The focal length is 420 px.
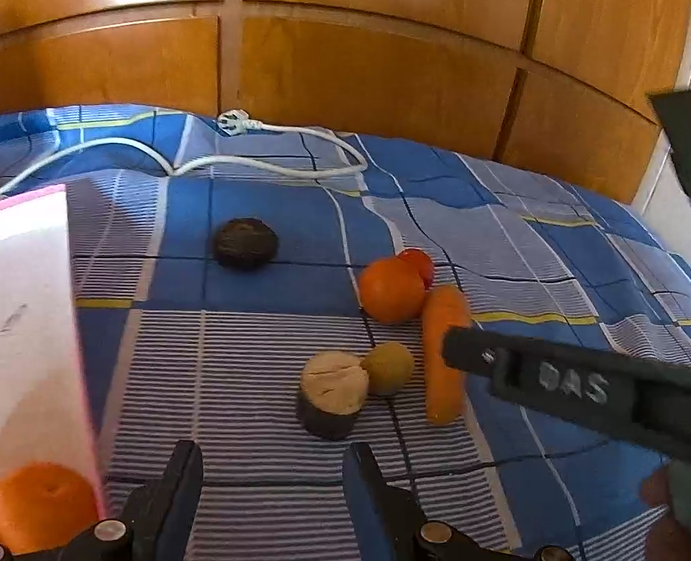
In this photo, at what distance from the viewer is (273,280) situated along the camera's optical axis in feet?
0.84

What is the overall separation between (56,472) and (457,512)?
16.0cm

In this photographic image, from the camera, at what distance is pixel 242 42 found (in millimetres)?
417

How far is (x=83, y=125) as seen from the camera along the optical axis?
391mm

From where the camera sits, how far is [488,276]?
0.32 m

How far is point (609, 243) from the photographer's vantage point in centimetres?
43.2

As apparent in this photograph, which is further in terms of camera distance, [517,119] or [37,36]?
[517,119]

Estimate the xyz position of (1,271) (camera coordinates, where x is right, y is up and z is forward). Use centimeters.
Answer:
(-22.7, 1.6, 20.8)

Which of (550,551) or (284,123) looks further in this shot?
(284,123)

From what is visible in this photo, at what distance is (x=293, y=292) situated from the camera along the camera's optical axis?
25.2 cm

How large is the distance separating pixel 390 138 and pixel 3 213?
45.6 cm

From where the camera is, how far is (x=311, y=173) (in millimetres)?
346

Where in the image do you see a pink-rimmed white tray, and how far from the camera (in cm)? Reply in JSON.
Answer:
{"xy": [5, 291], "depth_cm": 19.5}

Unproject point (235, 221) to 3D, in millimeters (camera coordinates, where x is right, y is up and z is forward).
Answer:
(-72, 40, 266)

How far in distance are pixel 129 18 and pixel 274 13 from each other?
0.17 m

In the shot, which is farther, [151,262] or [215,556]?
[151,262]

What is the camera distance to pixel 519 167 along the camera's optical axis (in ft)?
1.98

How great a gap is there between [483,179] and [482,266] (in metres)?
0.20
